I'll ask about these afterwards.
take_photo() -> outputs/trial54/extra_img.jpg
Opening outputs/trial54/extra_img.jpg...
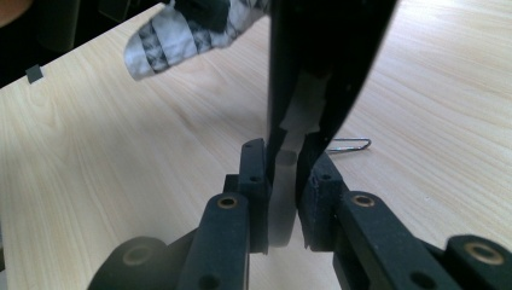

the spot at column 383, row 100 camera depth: 243 millimetres
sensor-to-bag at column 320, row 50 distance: 46 millimetres
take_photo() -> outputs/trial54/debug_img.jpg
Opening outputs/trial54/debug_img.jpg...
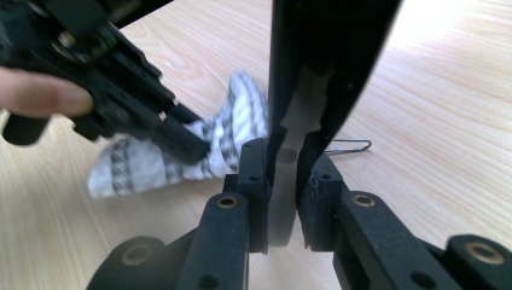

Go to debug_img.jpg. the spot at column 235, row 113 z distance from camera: 181 millimetres
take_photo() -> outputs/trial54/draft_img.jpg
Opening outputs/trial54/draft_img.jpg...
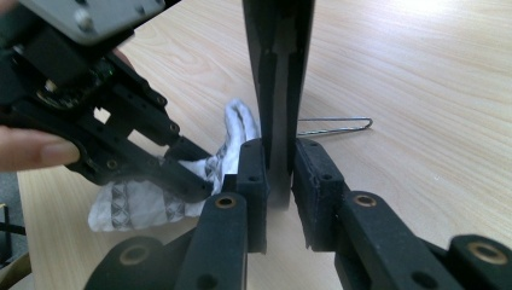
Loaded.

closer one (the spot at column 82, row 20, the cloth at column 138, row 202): the spot at column 82, row 20
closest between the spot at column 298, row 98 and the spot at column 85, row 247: the spot at column 298, row 98
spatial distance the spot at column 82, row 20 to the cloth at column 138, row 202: 118 millimetres
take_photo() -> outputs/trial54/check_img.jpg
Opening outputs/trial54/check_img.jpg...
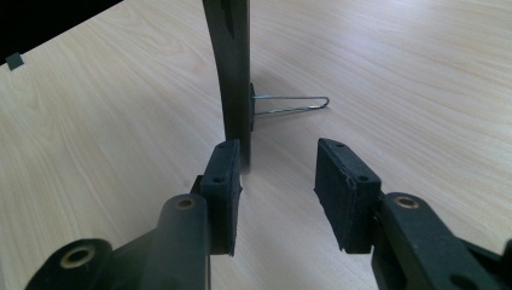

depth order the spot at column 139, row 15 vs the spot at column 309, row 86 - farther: the spot at column 139, row 15
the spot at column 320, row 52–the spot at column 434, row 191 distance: 182 millimetres
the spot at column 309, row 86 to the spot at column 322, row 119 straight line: 45 millimetres
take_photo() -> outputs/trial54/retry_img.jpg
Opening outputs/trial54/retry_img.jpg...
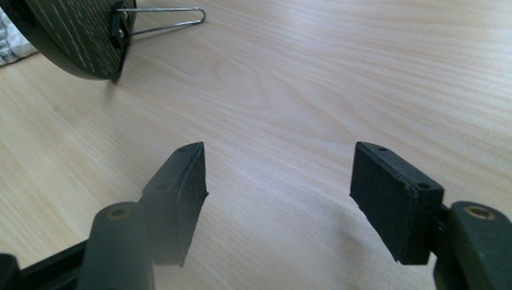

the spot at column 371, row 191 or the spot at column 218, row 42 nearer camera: the spot at column 371, row 191
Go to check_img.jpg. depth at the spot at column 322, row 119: 240 millimetres
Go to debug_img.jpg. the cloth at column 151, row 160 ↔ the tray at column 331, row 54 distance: 172 millimetres
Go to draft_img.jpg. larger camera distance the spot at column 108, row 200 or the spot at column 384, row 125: the spot at column 384, row 125
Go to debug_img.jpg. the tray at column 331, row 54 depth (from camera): 48 millimetres
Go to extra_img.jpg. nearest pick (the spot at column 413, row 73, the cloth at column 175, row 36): the cloth at column 175, row 36
